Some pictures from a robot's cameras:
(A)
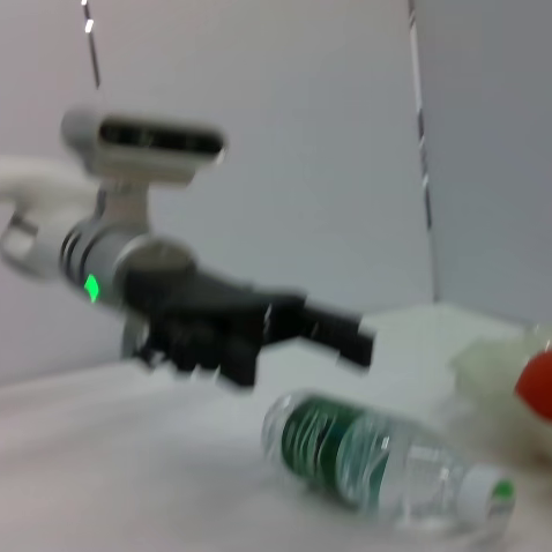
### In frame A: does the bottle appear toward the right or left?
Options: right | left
right

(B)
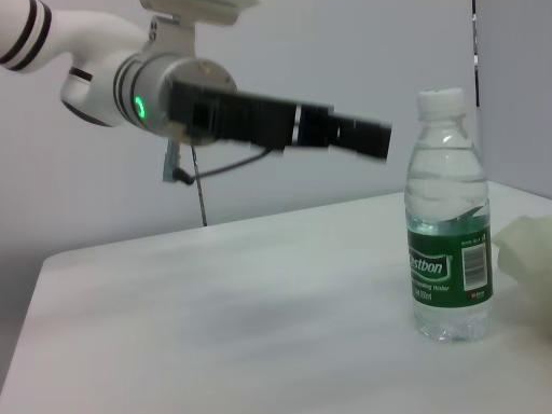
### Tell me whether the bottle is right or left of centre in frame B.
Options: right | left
right

